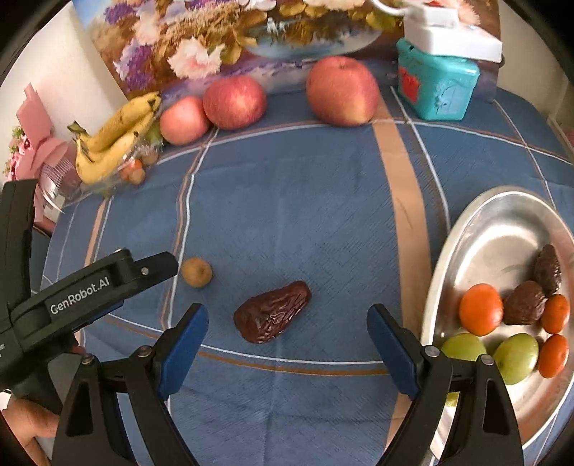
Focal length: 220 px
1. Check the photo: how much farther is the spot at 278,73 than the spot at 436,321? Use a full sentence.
From the camera, the spot at 278,73 is more distant than the spot at 436,321 by 11.6 cm.
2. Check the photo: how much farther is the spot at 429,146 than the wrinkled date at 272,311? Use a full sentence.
From the camera, the spot at 429,146 is more distant than the wrinkled date at 272,311 by 3.2 cm.
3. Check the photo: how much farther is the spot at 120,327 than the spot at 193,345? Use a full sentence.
From the camera, the spot at 120,327 is more distant than the spot at 193,345 by 10.3 cm.
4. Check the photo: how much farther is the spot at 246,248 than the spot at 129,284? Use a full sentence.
From the camera, the spot at 246,248 is more distant than the spot at 129,284 by 8.4 cm.
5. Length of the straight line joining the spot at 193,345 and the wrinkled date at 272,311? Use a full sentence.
The direct distance between the spot at 193,345 and the wrinkled date at 272,311 works out to 5.7 cm.
